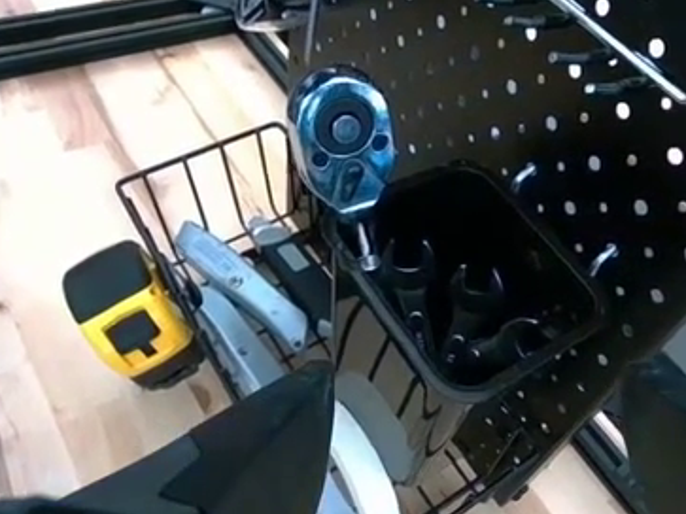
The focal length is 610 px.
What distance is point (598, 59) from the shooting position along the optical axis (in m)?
0.20

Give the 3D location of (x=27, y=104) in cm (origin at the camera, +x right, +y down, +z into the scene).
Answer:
(-30.3, -14.7, 63.9)

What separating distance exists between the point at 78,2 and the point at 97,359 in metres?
0.47

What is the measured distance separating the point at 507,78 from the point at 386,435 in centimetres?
18.0

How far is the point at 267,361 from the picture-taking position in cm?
42.1

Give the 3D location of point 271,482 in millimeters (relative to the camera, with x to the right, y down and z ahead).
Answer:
(-8, 27, 74)

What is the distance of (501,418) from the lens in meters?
0.34

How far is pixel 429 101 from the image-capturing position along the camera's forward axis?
29.6cm

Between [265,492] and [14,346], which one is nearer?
[265,492]

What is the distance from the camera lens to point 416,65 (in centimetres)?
29.7

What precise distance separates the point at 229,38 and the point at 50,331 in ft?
1.35

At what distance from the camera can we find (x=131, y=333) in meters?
0.36

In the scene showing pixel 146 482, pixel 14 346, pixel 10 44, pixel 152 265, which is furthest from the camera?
pixel 10 44

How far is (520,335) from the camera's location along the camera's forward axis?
0.24 m

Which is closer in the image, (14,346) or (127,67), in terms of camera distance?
(14,346)

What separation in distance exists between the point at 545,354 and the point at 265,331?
28.4 centimetres

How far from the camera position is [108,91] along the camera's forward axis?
0.66 metres

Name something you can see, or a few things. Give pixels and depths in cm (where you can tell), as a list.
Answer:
- white tape roll (361, 480): 30.0 cm
- wire basket (222, 242)
- grey utility knife (239, 291): 45.8 cm
- small black bin (473, 301): 25.3 cm
- yellow tape measure (137, 318): 35.8 cm
- ratchet (337, 131): 20.5 cm
